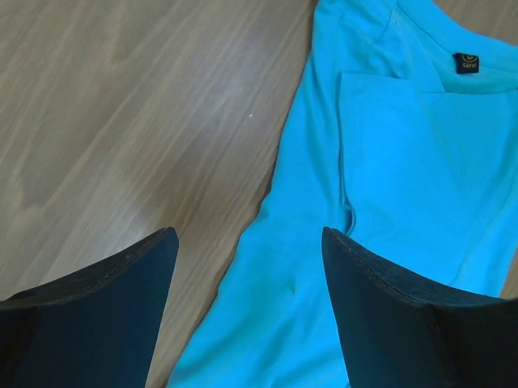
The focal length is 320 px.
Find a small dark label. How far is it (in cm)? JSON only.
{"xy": [468, 64], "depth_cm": 24.7}
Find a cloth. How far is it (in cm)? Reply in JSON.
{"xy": [398, 153], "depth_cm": 23.8}
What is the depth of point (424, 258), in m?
0.256
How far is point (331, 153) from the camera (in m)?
0.228
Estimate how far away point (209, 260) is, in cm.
22.5
